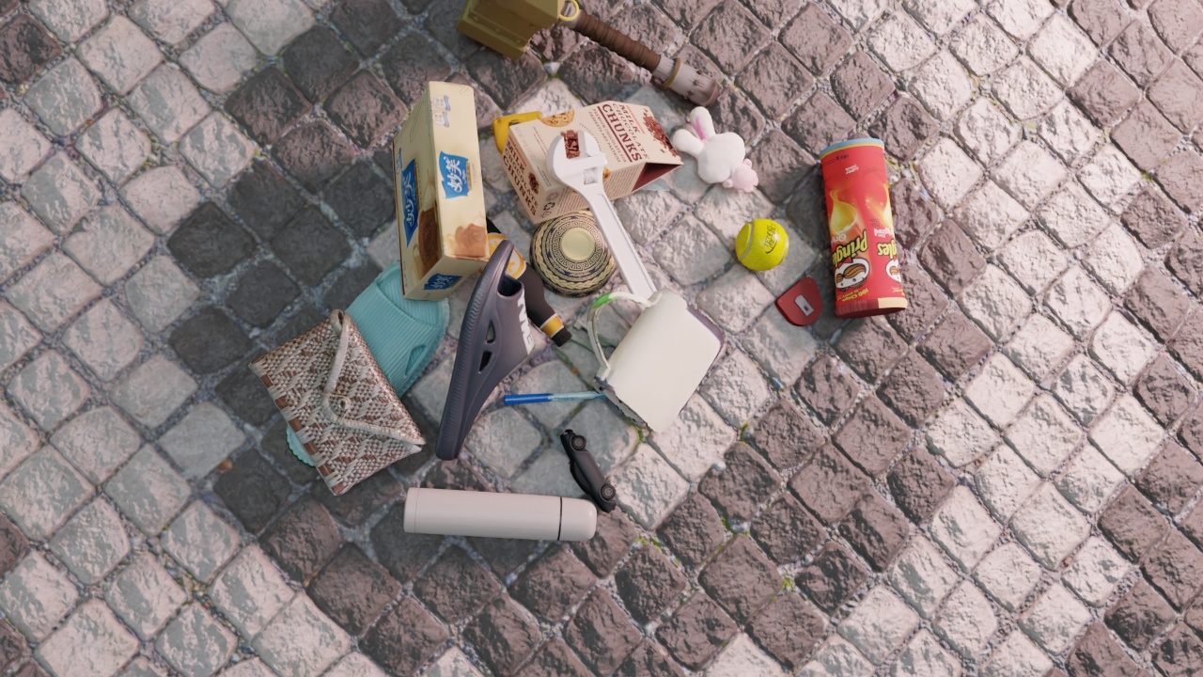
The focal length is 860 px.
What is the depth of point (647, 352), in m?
0.993
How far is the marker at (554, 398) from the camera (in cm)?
106.7
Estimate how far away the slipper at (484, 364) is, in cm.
98.8
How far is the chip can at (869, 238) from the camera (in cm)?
109.3
